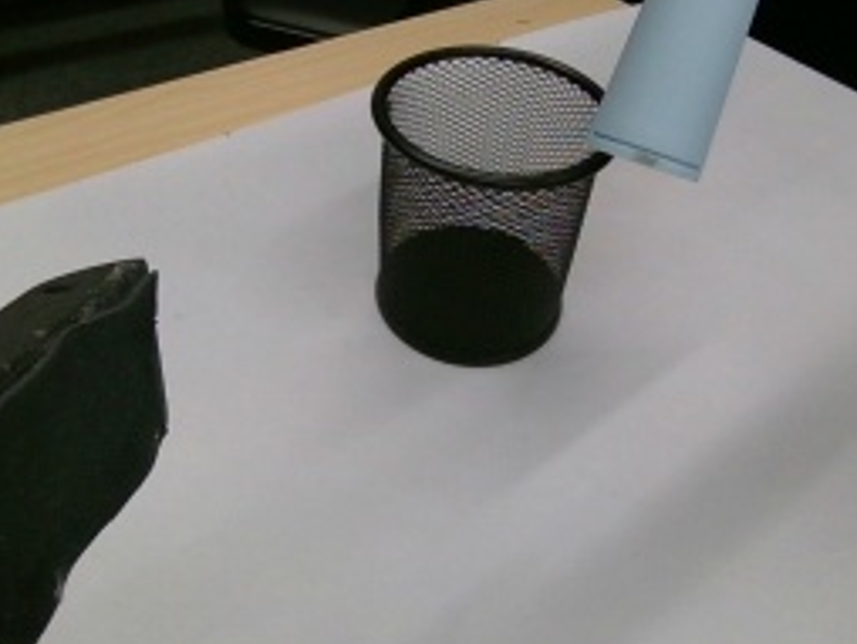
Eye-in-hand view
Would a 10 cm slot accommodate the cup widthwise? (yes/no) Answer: yes
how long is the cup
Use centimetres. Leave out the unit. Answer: 12.7
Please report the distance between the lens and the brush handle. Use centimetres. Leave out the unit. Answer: 17.0
